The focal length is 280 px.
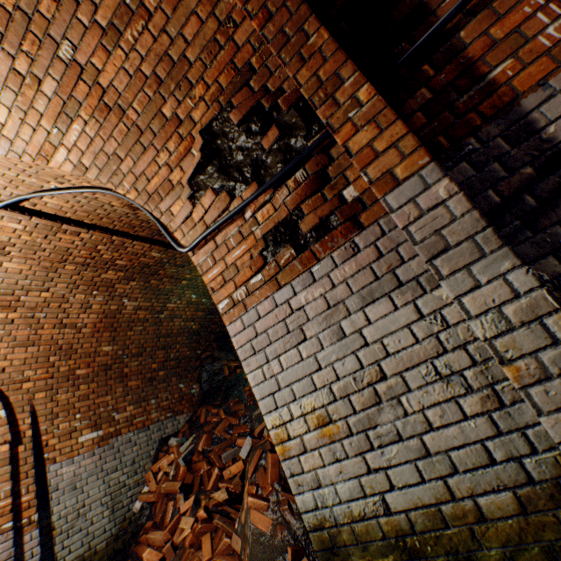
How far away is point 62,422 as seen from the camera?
4.63 m

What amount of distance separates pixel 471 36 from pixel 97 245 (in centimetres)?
468

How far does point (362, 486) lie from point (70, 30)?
3.41 metres

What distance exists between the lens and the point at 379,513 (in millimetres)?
1395

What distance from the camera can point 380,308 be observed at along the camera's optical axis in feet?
4.88

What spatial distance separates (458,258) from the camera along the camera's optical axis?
3.73ft

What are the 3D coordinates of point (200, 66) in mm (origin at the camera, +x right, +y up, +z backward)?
(-557, 1489, -1948)

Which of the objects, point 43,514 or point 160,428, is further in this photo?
point 160,428

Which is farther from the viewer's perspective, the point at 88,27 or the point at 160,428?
the point at 160,428

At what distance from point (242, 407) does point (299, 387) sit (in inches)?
149

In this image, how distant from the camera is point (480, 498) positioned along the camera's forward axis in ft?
3.91

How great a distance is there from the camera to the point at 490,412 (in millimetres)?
1204

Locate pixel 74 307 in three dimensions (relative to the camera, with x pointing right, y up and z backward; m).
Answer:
(-3.56, -0.46, -4.86)

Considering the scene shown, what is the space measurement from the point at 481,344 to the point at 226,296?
153 centimetres

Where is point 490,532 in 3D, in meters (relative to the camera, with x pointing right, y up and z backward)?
(0.87, -1.05, -1.17)

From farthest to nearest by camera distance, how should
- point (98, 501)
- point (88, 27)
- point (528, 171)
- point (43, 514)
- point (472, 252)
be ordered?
1. point (98, 501)
2. point (43, 514)
3. point (88, 27)
4. point (528, 171)
5. point (472, 252)

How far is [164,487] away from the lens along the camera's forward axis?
13.4ft

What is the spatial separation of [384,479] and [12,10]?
367 cm

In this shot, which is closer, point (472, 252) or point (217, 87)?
point (472, 252)

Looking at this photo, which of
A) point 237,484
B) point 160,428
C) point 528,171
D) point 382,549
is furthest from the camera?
point 160,428

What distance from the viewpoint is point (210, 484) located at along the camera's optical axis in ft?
13.5

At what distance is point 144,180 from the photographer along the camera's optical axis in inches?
92.5

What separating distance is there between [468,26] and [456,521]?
7.54ft
